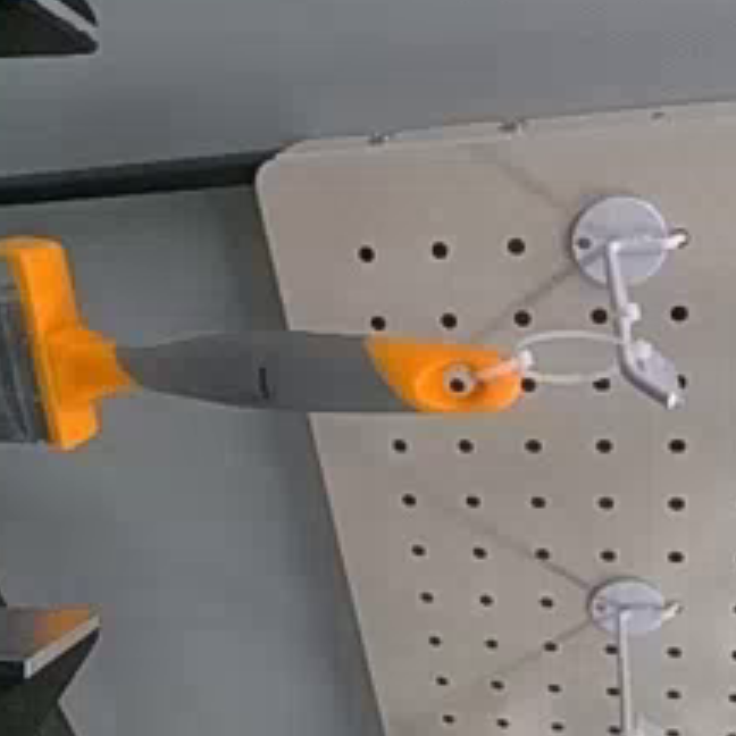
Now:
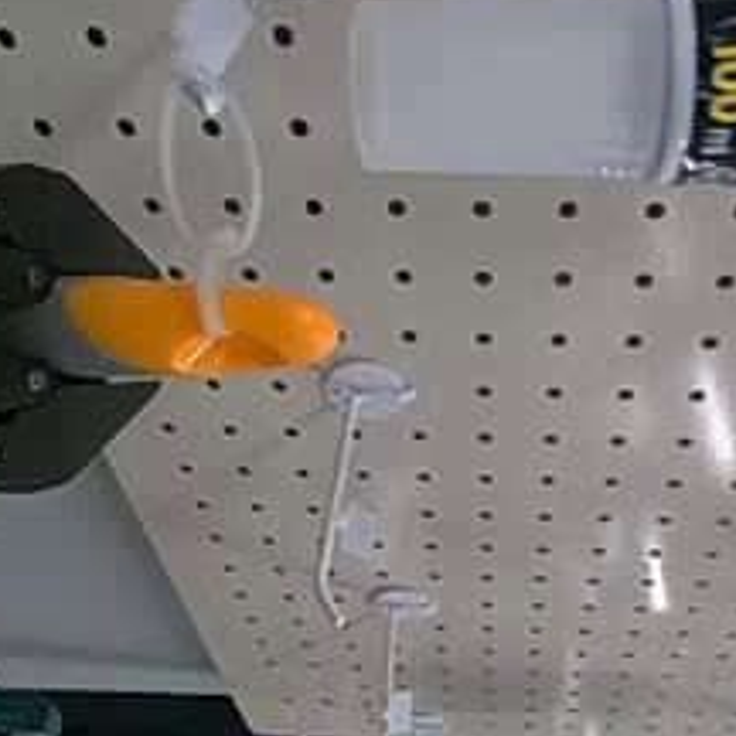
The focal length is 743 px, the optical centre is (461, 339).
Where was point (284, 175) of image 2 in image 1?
[584, 422]
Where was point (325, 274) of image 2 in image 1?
[605, 502]
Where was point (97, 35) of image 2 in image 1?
[450, 319]
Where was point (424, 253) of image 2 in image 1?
[698, 486]
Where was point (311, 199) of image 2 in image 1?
[603, 439]
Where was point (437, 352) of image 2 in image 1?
[701, 571]
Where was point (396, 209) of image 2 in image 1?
[677, 447]
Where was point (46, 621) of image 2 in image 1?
out of view
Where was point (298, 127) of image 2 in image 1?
[601, 383]
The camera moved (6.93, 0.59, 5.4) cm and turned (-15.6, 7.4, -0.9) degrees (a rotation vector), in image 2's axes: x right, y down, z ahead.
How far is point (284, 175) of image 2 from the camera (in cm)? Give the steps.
Match in image 1: (584, 422)
Lens distortion: small
With the camera's turn undone = (584, 422) rotated by (15.6, -7.4, 0.9) degrees = (487, 219)
Parallax in x = 487 - 284 = 203 px
Pixels from centre = 487 - 461 = 26 px
Depth = (focal length * move right - pixels from centre * move ahead) / parallax = (743 * 6.93 - 26 * 5.4) / 203 = (5148.99 - 140.4) / 203 = 5008.59 / 203 = 24.7 cm
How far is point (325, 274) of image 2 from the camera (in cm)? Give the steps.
Match in image 1: (605, 502)
Lens distortion: small
With the camera's turn undone = (605, 502) rotated by (15.6, -7.4, 0.9) degrees = (504, 297)
Parallax in x = 504 - 325 = 179 px
Pixels from centre = 504 - 461 = 43 px
Depth = (focal length * move right - pixels from centre * move ahead) / parallax = (743 * 6.93 - 43 * 5.4) / 179 = (5148.99 - 232.2) / 179 = 4916.79 / 179 = 27.5 cm
